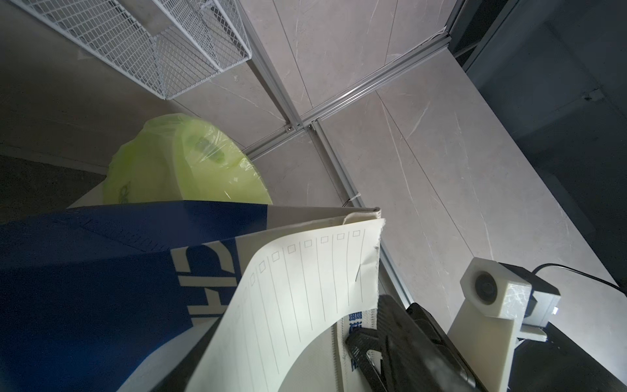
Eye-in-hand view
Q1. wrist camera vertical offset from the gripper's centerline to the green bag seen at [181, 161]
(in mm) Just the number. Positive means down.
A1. -9

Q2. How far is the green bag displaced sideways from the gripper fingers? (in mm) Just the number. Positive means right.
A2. -134

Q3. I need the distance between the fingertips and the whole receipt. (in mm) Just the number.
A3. 30

